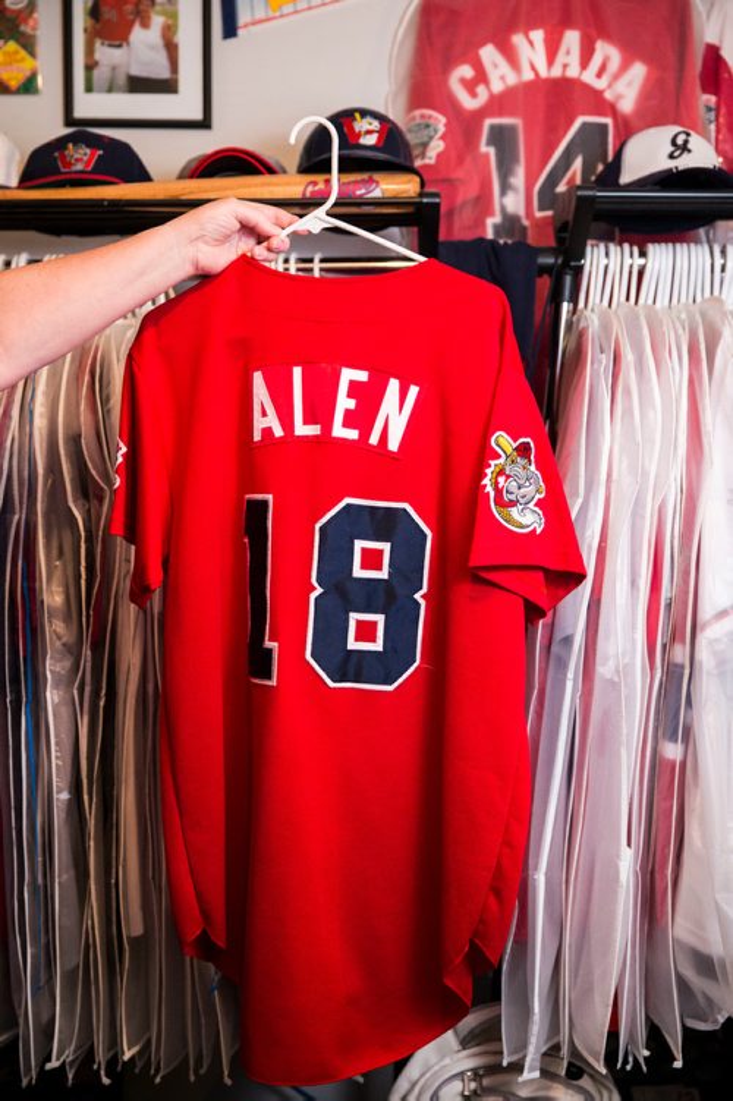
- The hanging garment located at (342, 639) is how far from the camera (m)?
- Maybe 1.43 m.
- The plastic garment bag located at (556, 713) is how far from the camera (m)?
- Maybe 1.55 m.
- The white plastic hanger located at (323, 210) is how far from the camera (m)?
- Maybe 1.43 m.
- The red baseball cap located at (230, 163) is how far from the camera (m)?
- Maybe 1.72 m.
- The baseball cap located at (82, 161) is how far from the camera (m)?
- Maybe 1.71 m.
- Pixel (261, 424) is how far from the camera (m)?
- Maybe 1.42 m.
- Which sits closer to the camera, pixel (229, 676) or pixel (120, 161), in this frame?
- Pixel (229, 676) sits closer.
